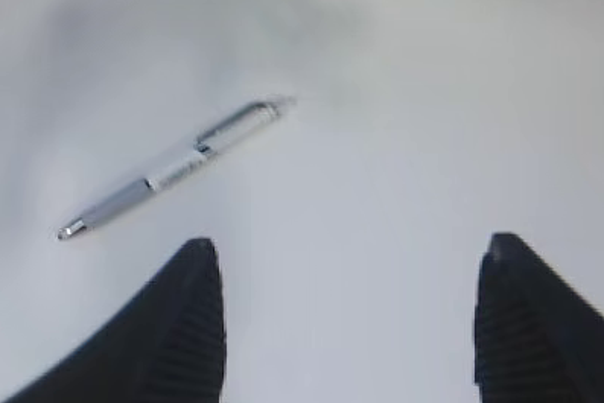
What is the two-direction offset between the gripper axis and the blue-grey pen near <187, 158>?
86 mm left; 133 mm down
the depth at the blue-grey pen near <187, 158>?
426 mm
